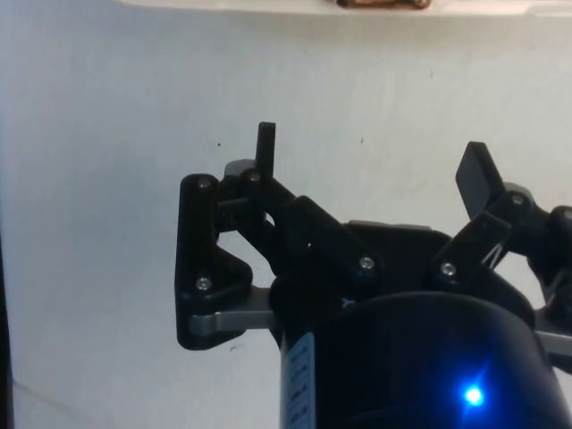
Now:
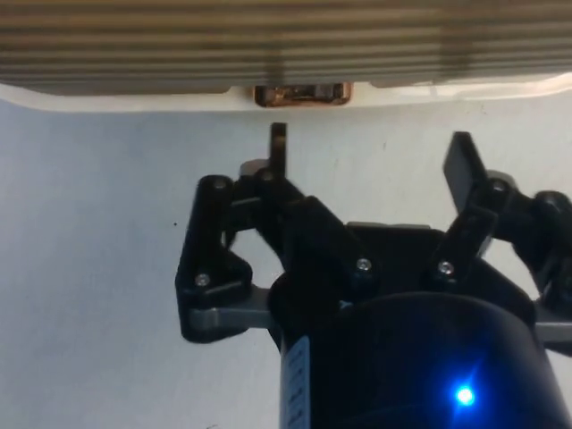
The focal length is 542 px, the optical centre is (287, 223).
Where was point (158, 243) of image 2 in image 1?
[202, 162]
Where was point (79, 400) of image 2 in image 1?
[116, 311]
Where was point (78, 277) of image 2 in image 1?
[122, 191]
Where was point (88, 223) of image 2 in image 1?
[135, 138]
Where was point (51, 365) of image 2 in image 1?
[92, 275]
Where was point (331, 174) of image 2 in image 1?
[376, 101]
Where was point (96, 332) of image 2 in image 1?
[136, 246]
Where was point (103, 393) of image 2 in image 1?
[139, 306]
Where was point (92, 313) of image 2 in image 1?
[134, 227]
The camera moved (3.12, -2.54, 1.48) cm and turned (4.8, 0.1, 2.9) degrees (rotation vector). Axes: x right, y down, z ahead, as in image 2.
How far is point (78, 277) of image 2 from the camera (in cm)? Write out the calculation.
Same point in image 1: (122, 191)
Lens distortion: small
Corrected for the turn = (122, 191) rotated by (-4.8, -0.1, -2.9) degrees = (121, 245)
Shift in x = 121 - 78 = 43 px
Pixels from centre = 121 - 287 = -166 px
Depth = (focal length * move right - pixels from centre * move ahead) / shift = (542 * 3.12 - (-166) * 1.48) / 43 = (1691.04 - (-245.68)) / 43 = 1936.72 / 43 = 45.0 cm
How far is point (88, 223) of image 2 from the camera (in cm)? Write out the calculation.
Same point in image 1: (135, 138)
Lens distortion: small
Corrected for the turn = (135, 138) rotated by (-4.8, -0.1, -2.9) degrees = (132, 192)
Shift in x = 132 - 88 = 44 px
Pixels from centre = 132 - 287 = -155 px
Depth = (focal length * move right - pixels from centre * move ahead) / shift = (542 * 3.12 - (-155) * 1.48) / 44 = (1691.04 - (-229.4)) / 44 = 1920.44 / 44 = 43.6 cm
